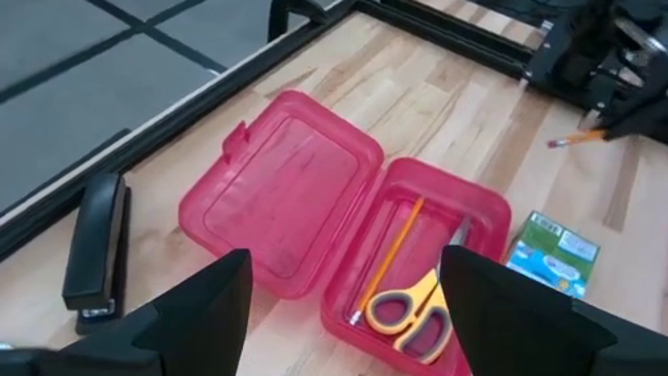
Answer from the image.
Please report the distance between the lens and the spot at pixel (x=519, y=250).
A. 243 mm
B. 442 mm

B

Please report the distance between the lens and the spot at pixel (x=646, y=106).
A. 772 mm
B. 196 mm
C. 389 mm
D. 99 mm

C

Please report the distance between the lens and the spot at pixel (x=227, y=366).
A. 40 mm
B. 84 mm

B

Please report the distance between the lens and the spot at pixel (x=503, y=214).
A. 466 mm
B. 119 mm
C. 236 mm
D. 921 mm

A

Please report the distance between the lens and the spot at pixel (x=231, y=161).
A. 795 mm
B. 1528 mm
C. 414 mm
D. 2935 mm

C

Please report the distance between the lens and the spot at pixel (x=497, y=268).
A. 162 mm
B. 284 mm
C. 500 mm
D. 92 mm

D

